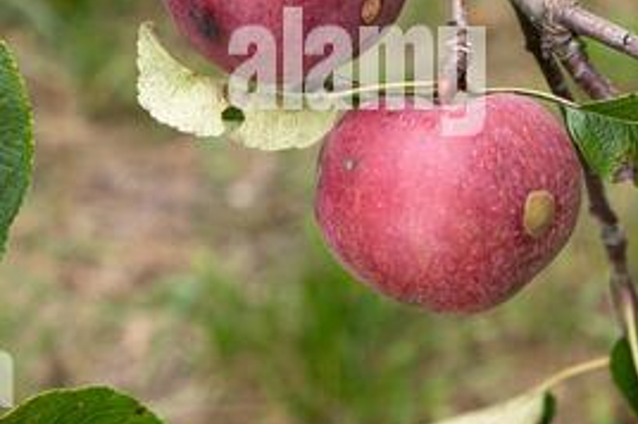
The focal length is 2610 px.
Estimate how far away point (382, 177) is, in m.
0.73
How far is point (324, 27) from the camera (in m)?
0.73
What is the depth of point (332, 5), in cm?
72.7
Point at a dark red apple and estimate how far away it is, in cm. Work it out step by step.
Location: (448, 201)
Edges: (317, 208), (579, 194)
Size in the image = sqrt((579 - 317)**2 + (208 - 194)**2) = 262 px
Physical size ~ 7.3 cm
Distance = focal length * physical size / size in the image = 2610 * 7.3 / 262 = 72.7 cm
